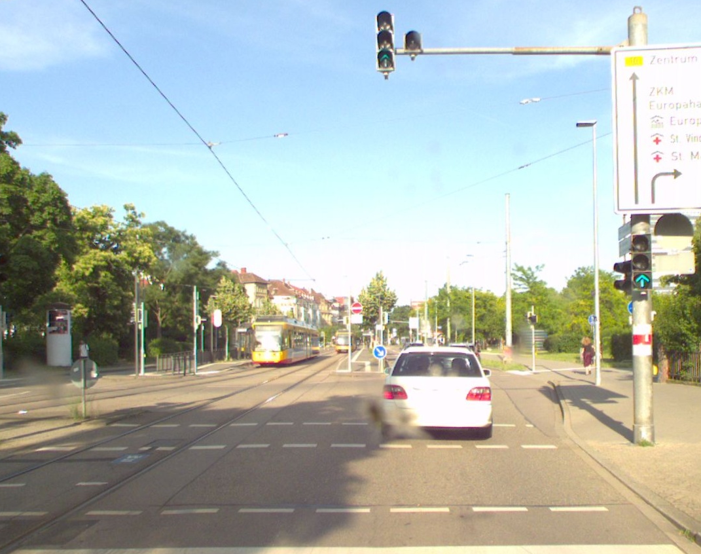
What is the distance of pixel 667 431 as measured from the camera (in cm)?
975

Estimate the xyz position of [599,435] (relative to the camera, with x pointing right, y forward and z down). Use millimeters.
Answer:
(4059, 9867, 2537)

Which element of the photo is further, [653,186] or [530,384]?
[530,384]

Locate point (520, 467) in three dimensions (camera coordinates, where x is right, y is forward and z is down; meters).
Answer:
(2.04, 7.29, 2.24)

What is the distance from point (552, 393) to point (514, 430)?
9354mm

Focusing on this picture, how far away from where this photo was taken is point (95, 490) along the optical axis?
22.1 ft

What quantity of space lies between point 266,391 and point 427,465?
13.1 meters

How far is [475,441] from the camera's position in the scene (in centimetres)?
956

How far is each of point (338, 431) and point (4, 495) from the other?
5222 mm

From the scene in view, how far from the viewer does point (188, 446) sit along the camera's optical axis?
30.2 ft

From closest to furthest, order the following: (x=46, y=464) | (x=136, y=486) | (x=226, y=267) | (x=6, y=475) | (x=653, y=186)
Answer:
(x=136, y=486)
(x=6, y=475)
(x=46, y=464)
(x=653, y=186)
(x=226, y=267)

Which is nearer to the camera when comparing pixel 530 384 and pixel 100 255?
pixel 530 384

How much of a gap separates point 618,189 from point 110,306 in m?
43.6

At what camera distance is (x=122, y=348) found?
51.1 meters

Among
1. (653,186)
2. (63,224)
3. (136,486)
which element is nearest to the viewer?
(136,486)

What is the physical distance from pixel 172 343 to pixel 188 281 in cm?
641

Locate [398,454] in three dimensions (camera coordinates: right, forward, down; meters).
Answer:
(0.68, 8.46, 2.40)

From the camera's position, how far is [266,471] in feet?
24.1

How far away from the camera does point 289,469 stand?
24.3 ft

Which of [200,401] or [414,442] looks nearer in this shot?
[414,442]

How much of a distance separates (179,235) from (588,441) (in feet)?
205

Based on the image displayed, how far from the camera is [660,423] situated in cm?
1076

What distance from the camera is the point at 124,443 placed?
9921 mm
